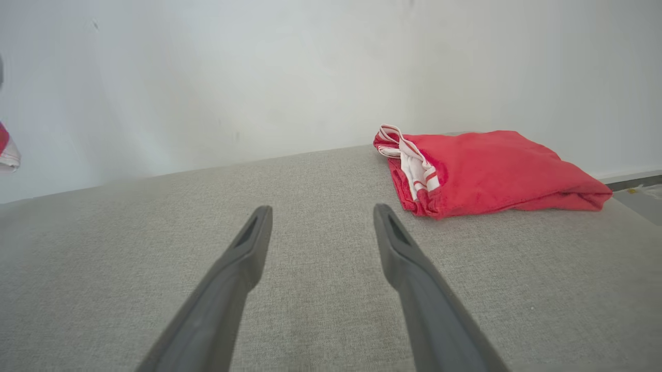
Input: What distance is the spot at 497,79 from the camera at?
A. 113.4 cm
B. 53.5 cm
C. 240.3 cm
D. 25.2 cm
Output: B.
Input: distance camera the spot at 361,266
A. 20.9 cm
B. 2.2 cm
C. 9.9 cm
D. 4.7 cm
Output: A.
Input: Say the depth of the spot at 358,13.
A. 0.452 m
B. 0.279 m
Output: A.
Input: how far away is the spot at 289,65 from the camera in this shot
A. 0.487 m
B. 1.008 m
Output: A.
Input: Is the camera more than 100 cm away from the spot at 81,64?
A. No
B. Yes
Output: A.
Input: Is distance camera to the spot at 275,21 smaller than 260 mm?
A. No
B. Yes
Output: A.
